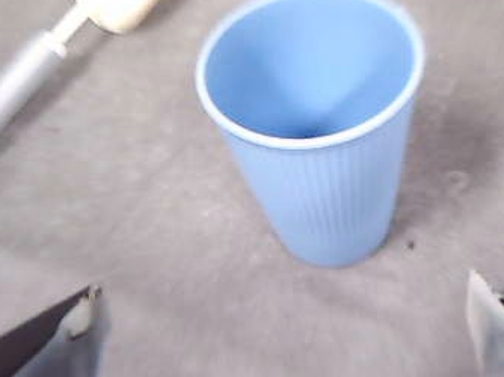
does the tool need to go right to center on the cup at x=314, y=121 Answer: Yes.
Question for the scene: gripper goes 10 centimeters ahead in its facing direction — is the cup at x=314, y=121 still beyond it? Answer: Yes.
